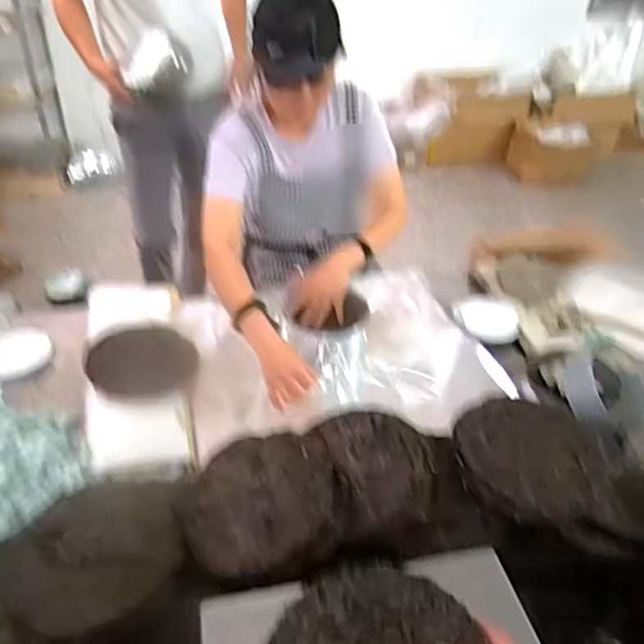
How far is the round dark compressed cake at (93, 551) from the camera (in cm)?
69.7
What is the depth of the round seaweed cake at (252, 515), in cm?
74.6
